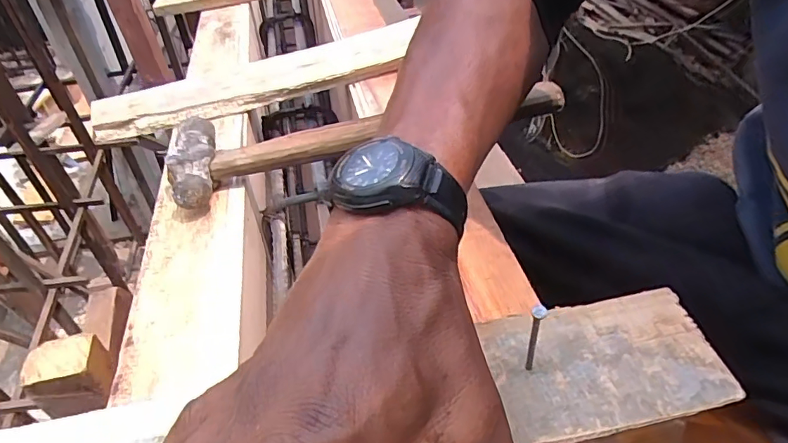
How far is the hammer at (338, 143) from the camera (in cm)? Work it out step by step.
Opposite edges: (169, 146), (562, 105)
Physical size across the view: about 32.7 cm
Size in pixels = sqrt((562 - 169)^2 + (146 - 105)^2) = 395 px
Focal length: about 480 px
Depth = focal length * physical size / size in pixels = 480 * 32.7 / 395 = 39.7 cm
